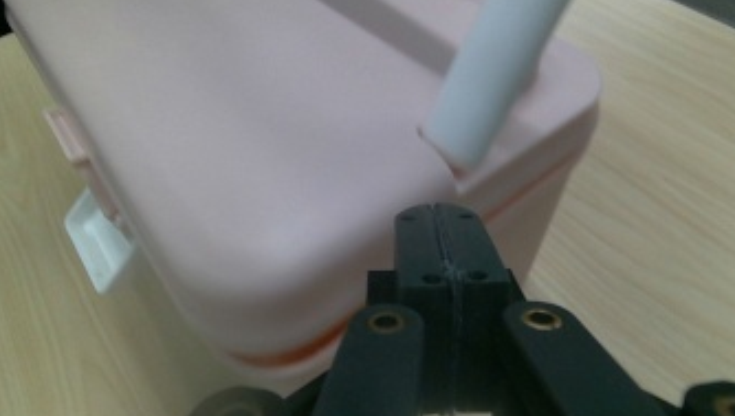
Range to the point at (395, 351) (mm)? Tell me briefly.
Close to 65 mm.
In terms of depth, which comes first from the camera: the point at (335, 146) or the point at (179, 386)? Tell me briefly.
The point at (335, 146) is in front.
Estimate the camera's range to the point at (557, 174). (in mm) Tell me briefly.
I'd estimate 165 mm.
